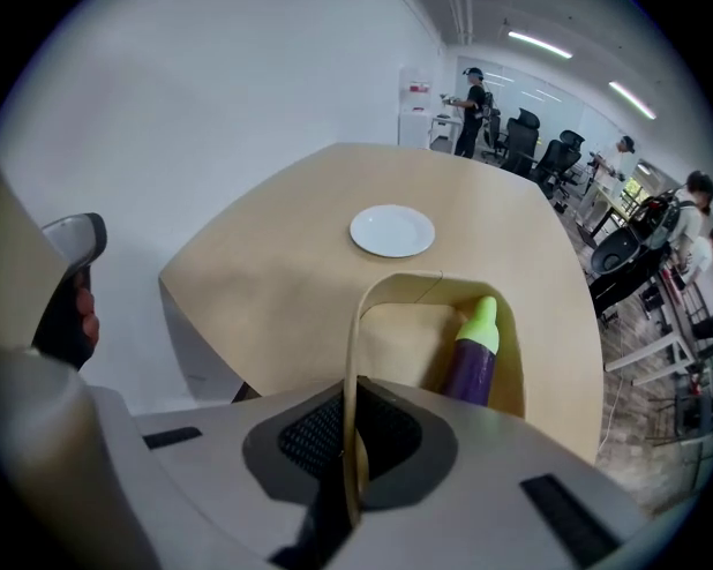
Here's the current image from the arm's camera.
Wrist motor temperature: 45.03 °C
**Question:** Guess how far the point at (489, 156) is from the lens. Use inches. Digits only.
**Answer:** 106.9

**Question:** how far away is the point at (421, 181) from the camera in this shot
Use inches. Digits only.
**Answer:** 17.0

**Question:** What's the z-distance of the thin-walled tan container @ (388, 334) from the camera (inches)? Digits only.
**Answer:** 6.6

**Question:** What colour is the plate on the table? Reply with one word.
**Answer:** White

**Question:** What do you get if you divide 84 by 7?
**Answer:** Dividing 84 by 7 gives 12.

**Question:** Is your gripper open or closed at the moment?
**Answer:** I can't tell for certain from this view whether my gripper is open or closed.

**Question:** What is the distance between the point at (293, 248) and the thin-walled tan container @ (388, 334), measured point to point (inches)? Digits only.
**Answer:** 9.3

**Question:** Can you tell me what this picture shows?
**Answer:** It shows a light wooden table with a plate and a tan container holding a toy-like eggplant, seen past the gripper, with people and office chairs in the background.

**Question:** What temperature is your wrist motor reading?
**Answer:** 45.03 °C

